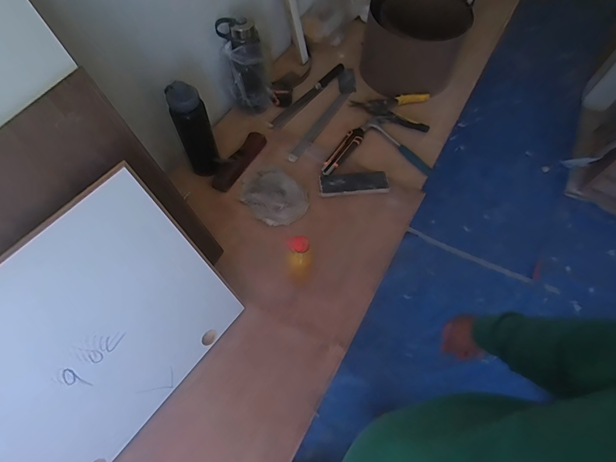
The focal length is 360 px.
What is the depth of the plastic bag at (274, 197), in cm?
92.8
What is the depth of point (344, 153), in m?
0.993
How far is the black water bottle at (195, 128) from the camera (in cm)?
86.5
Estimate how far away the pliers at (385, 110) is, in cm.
107.4
